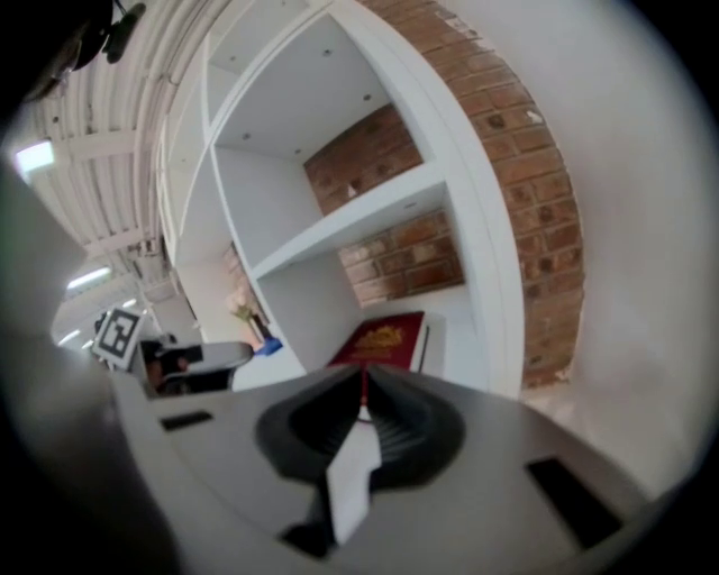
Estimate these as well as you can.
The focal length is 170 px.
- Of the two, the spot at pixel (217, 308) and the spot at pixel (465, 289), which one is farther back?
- the spot at pixel (217, 308)
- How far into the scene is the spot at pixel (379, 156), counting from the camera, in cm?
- 36.2 cm
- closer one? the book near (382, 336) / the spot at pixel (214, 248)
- the book near (382, 336)
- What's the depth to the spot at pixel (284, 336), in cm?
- 23.5 cm
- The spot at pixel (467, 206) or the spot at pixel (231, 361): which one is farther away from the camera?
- the spot at pixel (231, 361)
